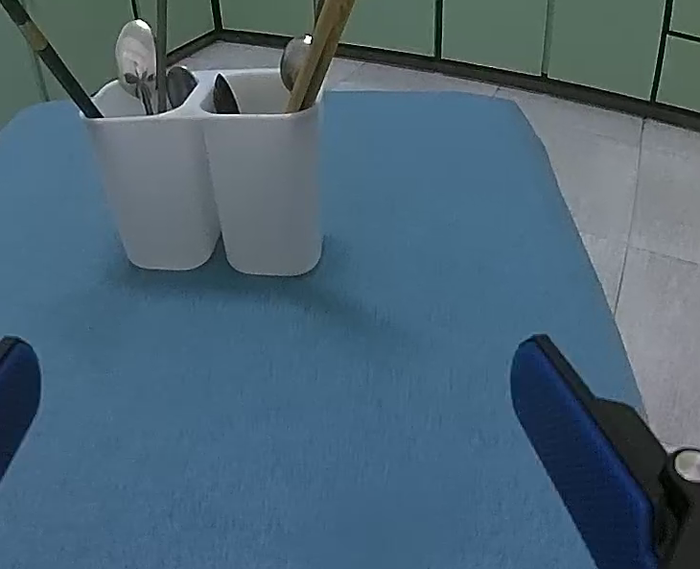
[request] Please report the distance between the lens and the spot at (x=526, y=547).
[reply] 0.257 m.
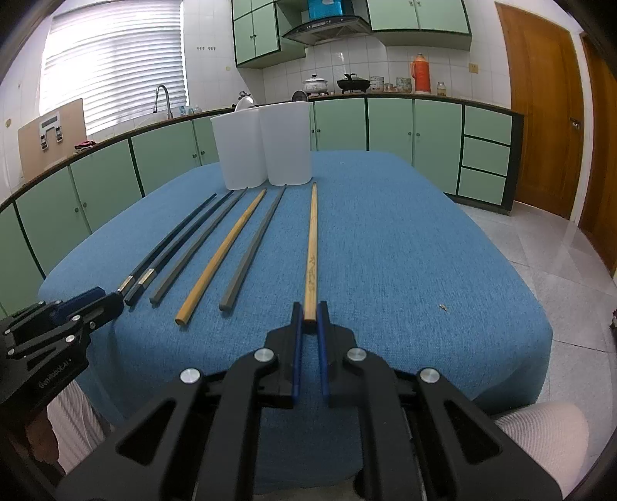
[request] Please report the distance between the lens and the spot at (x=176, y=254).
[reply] 0.200 m.
